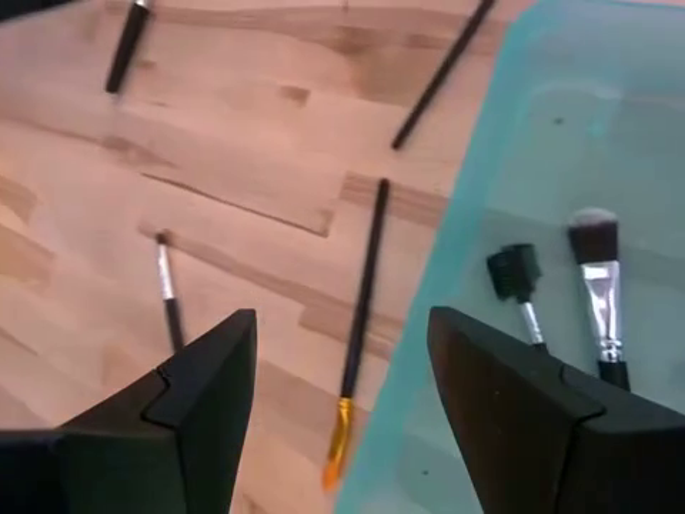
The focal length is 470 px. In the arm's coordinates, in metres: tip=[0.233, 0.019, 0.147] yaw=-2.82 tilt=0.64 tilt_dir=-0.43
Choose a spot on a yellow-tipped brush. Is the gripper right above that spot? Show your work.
Yellow-tipped brush: at (363, 314)
Spot straight below the gripper: (469, 305)
Error right in the image ≈ -0.059 m
Error up in the image ≈ -0.007 m
Image right, in the arm's axes = (cos(yaw), sin(yaw)) = (cos(-2.82), sin(-2.82)) = (-0.949, -0.316)
Image up, in the arm's axes = (-sin(yaw), cos(yaw)) = (0.316, -0.949)
Move = error right × image right + error up × image up = -0.059 × (-0.949, -0.316) + (-0.007) × (0.316, -0.949) = (0.054, 0.025) m
Target = tip + move = (0.233, 0.019) + (0.054, 0.025) = (0.287, 0.044) m
Length of the move = √(0.054² + 0.025²) = 0.060 m
Lined up (within 0.02 m)? 0.060 ≥ 0.02, so no
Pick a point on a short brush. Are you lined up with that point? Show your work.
Short brush: at (170, 291)
Spot straight below the gripper: (469, 305)
Error right in the image ≈ -0.206 m
Error up in the image ≈ 0.004 m
Image right, in the arm's axes = (cos(yaw), sin(yaw)) = (cos(-2.82), sin(-2.82)) = (-0.949, -0.316)
Image up, in the arm's axes = (-sin(yaw), cos(yaw)) = (0.316, -0.949)
Move = error right × image right + error up × image up = -0.206 × (-0.949, -0.316) + 0.004 × (0.316, -0.949) = (0.197, 0.061) m
Target = tip + move = (0.233, 0.019) + (0.197, 0.061) = (0.430, 0.080) m
Length of the move = √(0.197² + 0.061²) = 0.206 m
Lined up (within 0.02 m)? 0.206 ≥ 0.02, so no
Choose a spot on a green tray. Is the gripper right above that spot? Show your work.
Green tray: at (681, 186)
Spot straight below the gripper: (469, 305)
Error right in the image ≈ 0.095 m
Error up in the image ≈ 0.057 m
Image right, in the arm's axes = (cos(yaw), sin(yaw)) = (cos(-2.82), sin(-2.82)) = (-0.949, -0.316)
Image up, in the arm's axes = (-sin(yaw), cos(yaw)) = (0.316, -0.949)
Move = error right × image right + error up × image up = 0.095 × (-0.949, -0.316) + 0.057 × (0.316, -0.949) = (-0.072, -0.084) m
Target = tip + move = (0.233, 0.019) + (-0.072, -0.084) = (0.161, -0.065) m
Length of the move = √((-0.072)² + (-0.084)²) = 0.111 m
Lined up (within 0.02 m)? 0.111 ≥ 0.02, so no
